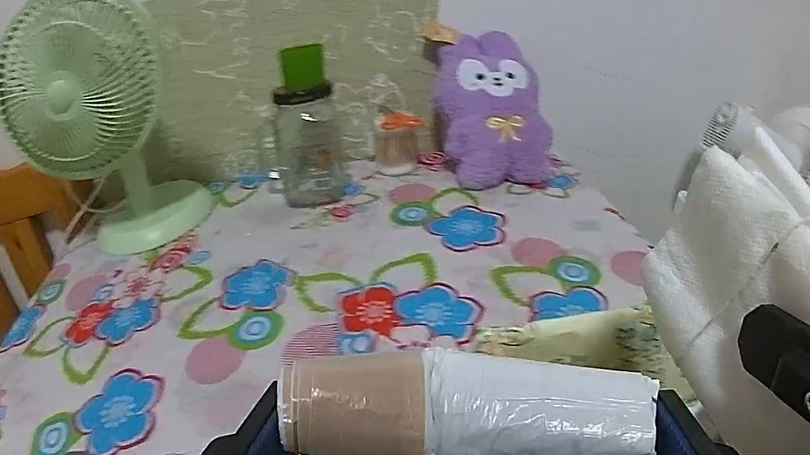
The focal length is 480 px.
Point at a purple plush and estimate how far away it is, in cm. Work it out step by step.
Location: (497, 136)
Edge pixels: (446, 121), (537, 101)
Size in the image = sqrt((537 - 446)**2 + (121 - 101)**2) = 93 px
Real size ~ 11.7 cm
Distance from the camera = focal length * real size / size in the image = 480 * 11.7 / 93 = 60.4 cm
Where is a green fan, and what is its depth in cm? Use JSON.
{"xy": [79, 55], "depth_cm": 31.3}
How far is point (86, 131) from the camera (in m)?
0.357
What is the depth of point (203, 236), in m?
0.499
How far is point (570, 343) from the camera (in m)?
0.227
